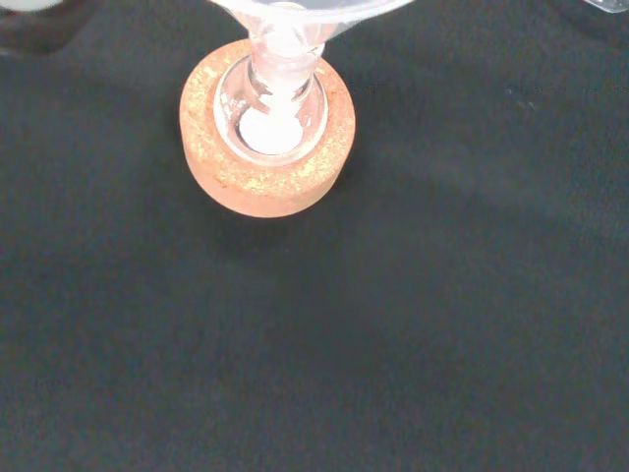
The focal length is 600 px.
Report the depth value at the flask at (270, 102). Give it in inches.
about 9.6 inches
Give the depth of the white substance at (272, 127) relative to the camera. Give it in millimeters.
about 259 millimeters
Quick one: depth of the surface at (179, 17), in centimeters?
about 30.8 centimeters
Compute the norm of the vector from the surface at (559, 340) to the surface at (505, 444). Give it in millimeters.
about 58 millimeters
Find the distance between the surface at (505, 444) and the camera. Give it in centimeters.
about 27.7 centimeters
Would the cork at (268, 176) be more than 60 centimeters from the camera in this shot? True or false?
false
